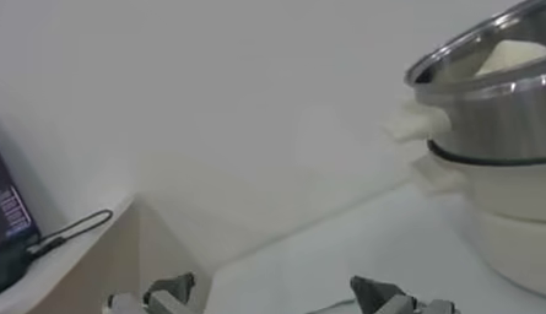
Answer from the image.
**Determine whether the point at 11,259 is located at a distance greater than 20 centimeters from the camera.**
Yep.

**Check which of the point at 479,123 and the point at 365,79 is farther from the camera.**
The point at 365,79, by depth.

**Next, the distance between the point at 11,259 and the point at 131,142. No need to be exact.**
About 28 centimeters, straight-line.

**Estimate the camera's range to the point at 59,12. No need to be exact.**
The camera is 68 centimeters from the point at 59,12.

